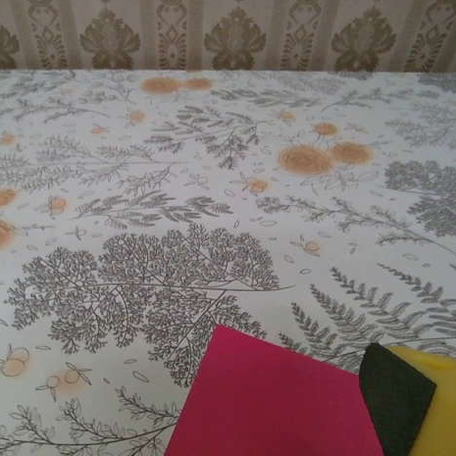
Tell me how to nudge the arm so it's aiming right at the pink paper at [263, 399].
Slide 3.9 centimetres right and 7.2 centimetres down.
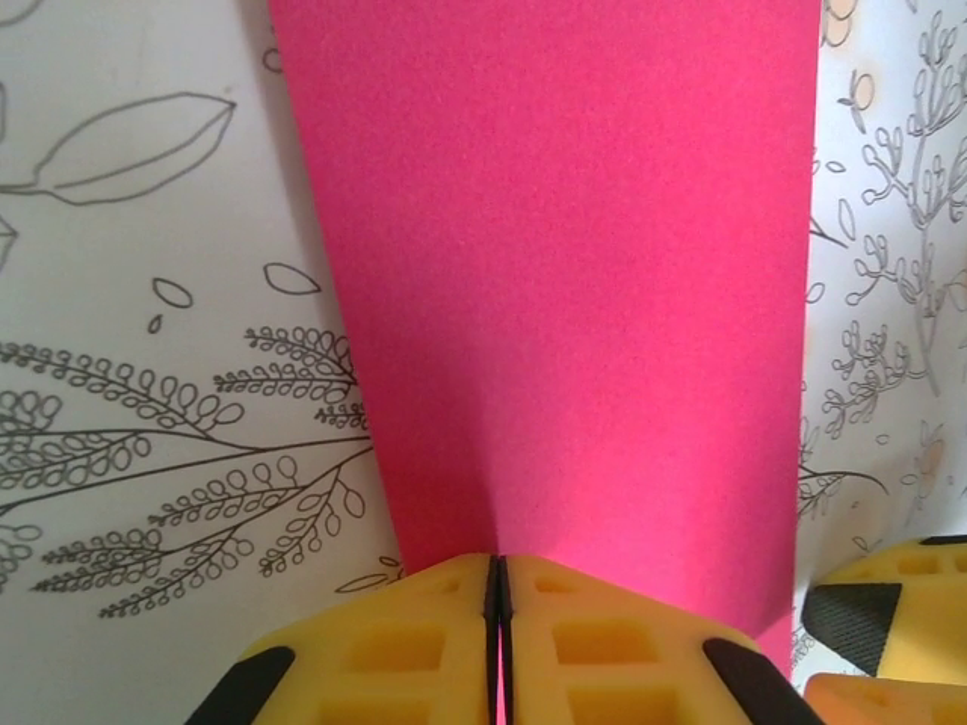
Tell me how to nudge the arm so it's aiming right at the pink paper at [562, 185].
Slide 0.9 centimetres right and 5.7 centimetres up.
